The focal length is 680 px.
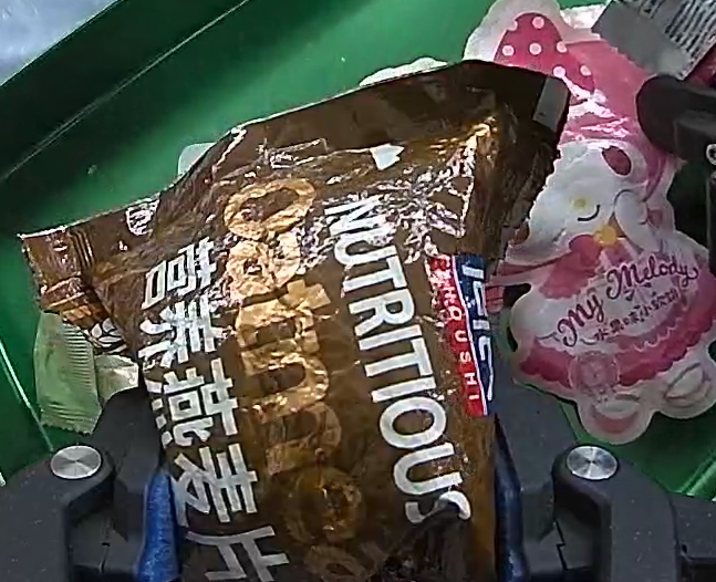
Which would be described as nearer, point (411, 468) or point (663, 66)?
point (411, 468)

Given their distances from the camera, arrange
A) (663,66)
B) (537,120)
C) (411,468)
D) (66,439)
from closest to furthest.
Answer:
(411,468) < (537,120) < (663,66) < (66,439)

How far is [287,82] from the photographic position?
0.689 ft

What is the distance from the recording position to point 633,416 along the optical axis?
154mm

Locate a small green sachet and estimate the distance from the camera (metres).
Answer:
(69,363), 0.170 metres

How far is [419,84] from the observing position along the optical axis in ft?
0.339

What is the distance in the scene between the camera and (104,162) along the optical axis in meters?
0.210

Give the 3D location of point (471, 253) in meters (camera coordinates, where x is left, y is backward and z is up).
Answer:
(-0.016, -0.093, 0.005)

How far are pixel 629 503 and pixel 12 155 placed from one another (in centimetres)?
21.5

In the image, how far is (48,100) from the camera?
20.3 cm

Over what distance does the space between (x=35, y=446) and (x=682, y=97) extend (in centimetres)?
18.8

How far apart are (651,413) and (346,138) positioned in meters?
0.102

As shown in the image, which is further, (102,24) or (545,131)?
(102,24)

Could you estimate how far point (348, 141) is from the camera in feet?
0.344

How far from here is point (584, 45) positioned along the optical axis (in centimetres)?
16.8

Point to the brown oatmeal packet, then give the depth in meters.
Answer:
[324, 375], 0.083 meters

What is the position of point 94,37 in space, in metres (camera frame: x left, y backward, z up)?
(0.086, -0.198, 0.080)

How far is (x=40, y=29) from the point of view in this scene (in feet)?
0.759

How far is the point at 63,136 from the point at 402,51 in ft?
0.392
